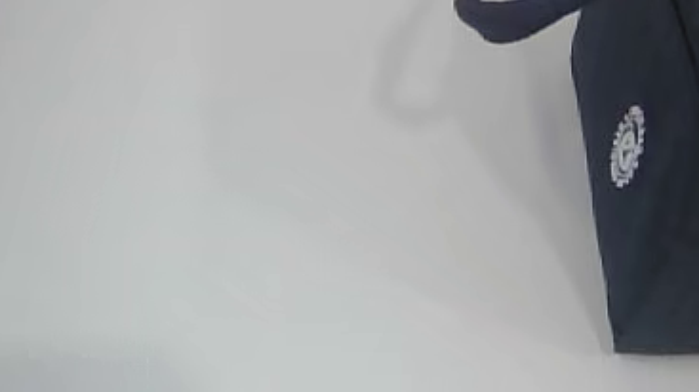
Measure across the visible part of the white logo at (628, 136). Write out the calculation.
Physical size ≈ 3.4 cm
Edge pixels: (622, 188), (633, 105)
Apparent size = sqrt((633 - 622)^2 + (188 - 105)^2) = 84 px
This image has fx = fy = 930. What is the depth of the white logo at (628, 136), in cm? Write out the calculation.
Depth = focal length * physical size / apparent size = 930 * 3.4 / 84 = 37.6 cm
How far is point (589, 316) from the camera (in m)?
0.423
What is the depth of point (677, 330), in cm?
38.3
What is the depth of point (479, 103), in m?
0.521
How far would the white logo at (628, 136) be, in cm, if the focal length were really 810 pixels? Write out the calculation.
Depth = focal length * physical size / apparent size = 810 * 3.4 / 84 = 32.8 cm
